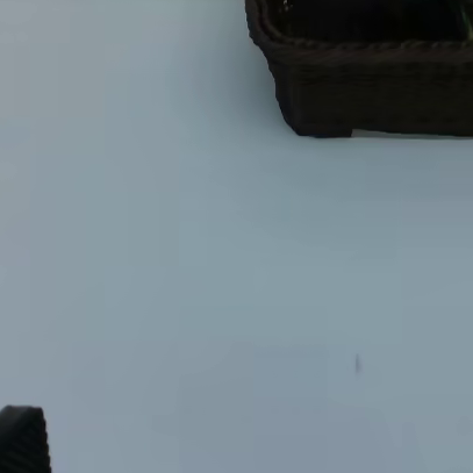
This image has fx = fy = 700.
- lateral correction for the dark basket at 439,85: right by 12.5 centimetres
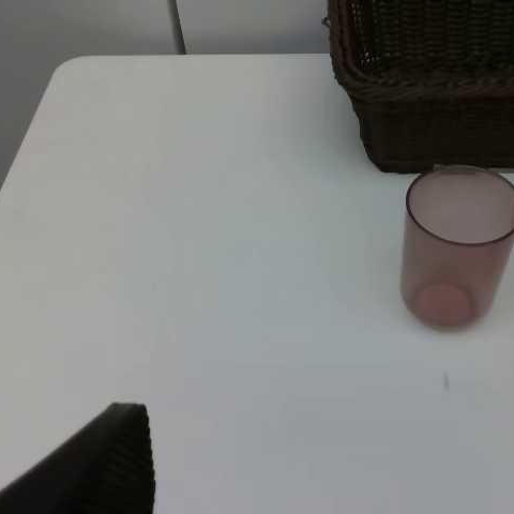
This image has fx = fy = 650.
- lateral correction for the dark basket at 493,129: right by 12.4 centimetres
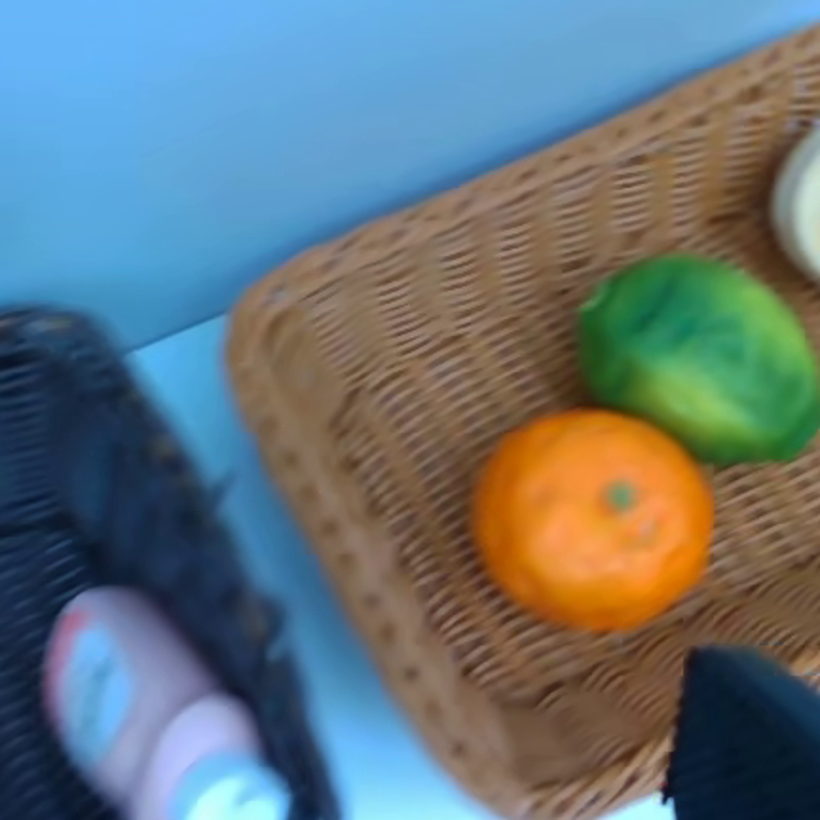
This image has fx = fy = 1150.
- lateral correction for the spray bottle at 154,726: left by 3.2 centimetres
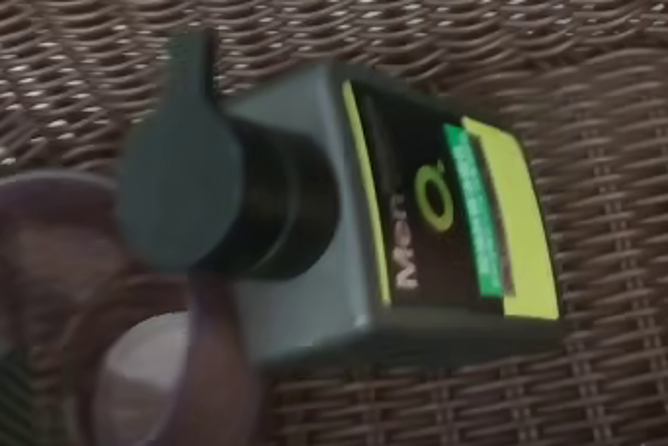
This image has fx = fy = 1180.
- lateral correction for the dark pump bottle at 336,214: left by 1.3 centimetres
